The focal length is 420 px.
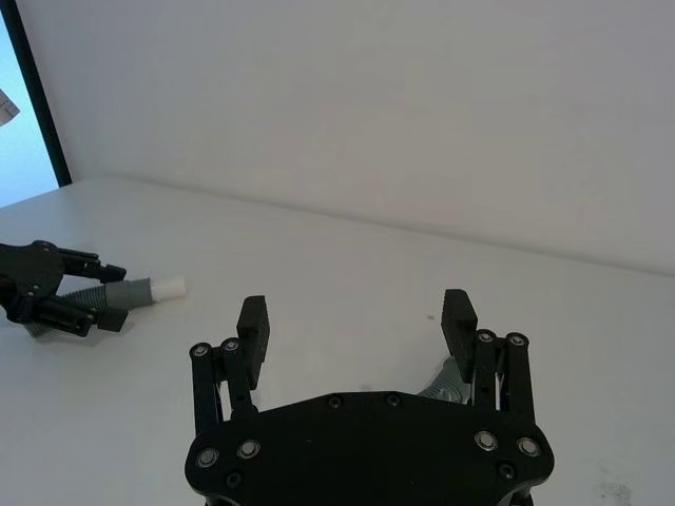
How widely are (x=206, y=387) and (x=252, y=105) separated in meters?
0.429

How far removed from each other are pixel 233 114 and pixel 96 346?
1.039 ft

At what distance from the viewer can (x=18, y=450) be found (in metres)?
0.243

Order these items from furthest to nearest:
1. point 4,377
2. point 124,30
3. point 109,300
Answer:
point 124,30
point 109,300
point 4,377

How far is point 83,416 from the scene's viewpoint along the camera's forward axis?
0.268 meters

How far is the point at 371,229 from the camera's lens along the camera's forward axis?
0.488 m

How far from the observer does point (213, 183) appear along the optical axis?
57.9 centimetres

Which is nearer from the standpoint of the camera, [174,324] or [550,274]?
[174,324]

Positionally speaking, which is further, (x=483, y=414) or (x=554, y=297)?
(x=554, y=297)

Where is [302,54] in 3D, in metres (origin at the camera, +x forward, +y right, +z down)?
(0.444, -0.040, -0.214)

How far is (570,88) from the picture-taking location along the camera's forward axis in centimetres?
37.3

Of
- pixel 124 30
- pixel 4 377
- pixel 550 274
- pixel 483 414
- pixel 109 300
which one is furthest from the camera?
pixel 124 30

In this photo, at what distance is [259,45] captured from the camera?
17.99 inches

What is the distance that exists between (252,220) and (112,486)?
1.056 feet

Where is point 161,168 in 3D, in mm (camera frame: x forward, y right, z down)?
(601, -259, -123)

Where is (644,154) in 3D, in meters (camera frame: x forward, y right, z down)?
(0.378, 0.282, -0.091)

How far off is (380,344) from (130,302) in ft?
0.720

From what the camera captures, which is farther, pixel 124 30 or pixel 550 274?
pixel 124 30

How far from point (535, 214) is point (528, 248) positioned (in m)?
0.042

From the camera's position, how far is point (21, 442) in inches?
9.73

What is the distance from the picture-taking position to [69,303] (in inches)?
12.14

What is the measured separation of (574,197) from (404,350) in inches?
9.56

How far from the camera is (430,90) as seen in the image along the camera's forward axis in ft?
1.365
